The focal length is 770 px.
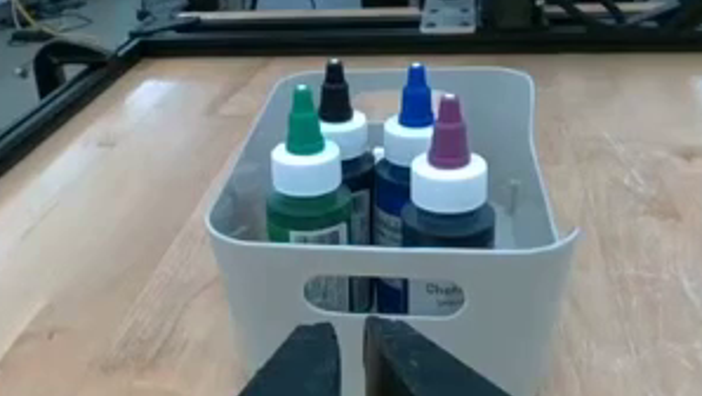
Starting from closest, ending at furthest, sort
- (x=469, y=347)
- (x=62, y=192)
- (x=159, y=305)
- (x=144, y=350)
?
(x=469, y=347) < (x=144, y=350) < (x=159, y=305) < (x=62, y=192)

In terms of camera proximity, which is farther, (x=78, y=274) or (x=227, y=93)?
(x=227, y=93)

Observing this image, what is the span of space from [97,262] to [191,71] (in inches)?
13.34

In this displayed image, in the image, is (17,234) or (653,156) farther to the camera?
(653,156)

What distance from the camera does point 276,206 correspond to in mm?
312

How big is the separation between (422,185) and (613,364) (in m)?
0.131

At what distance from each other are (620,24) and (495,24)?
0.363ft

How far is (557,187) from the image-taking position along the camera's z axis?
492 mm

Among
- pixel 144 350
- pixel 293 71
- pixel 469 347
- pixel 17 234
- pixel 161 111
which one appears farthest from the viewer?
pixel 293 71

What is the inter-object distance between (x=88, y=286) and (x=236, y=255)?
0.156 metres

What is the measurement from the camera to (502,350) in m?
0.288

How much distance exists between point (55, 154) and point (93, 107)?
0.104 meters

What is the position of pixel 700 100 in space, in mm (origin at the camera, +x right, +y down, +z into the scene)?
(264, -74, 609)

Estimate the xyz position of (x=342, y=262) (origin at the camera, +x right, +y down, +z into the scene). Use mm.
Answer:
(-4, 24, 285)

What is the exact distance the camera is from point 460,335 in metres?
0.286

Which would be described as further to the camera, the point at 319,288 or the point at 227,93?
the point at 227,93

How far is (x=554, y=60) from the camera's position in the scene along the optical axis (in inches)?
28.00

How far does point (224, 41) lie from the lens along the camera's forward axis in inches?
30.26

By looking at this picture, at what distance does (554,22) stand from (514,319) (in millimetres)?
538

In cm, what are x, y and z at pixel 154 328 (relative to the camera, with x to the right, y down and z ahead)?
(-9.9, 6.5, 37.4)

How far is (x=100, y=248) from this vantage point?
443 millimetres

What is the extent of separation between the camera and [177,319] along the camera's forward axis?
0.379 metres

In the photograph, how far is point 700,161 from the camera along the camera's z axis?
51.8 cm
